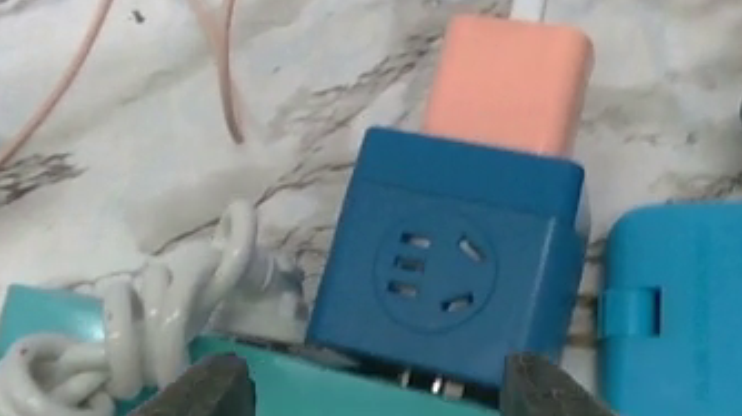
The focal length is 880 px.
If the image is covered over from the top downward, is the peach charger block at (512, 81) hidden before the dark blue cube adapter at (447, 254)? Answer in JSON.
Answer: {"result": "yes"}
Turning the camera which way, left or right, would succeed in moving the peach charger block at (512, 81) toward the centre of the frame? Answer in JSON.
Answer: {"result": "right"}
